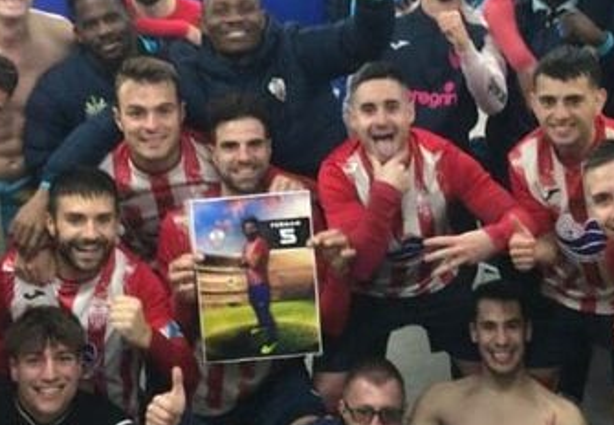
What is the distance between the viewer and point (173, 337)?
2.62 meters

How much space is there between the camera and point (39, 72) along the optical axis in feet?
10.8

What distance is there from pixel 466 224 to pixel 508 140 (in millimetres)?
385

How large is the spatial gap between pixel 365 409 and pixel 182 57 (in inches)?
50.9

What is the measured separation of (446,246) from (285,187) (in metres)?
0.47

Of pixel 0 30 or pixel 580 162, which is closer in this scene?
pixel 580 162

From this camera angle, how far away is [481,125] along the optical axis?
13.8ft

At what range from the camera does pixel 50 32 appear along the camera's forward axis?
132 inches

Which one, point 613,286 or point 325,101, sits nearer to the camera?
point 613,286

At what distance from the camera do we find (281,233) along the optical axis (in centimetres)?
267

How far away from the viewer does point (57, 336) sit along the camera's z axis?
239 cm

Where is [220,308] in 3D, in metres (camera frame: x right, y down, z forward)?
(-0.22, 0.24, 2.65)

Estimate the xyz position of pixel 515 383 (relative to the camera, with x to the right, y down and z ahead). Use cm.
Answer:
(57, 47, 278)

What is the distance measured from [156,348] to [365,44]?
3.70 ft

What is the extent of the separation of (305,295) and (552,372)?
0.78 metres

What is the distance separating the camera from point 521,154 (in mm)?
2773

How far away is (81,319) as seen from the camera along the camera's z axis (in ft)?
8.62

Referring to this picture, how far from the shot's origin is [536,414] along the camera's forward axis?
8.85 ft

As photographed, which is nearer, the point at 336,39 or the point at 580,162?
the point at 580,162

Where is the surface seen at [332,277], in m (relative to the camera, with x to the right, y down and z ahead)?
(0.07, 0.17, 2.75)

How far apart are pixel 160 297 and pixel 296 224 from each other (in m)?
0.39
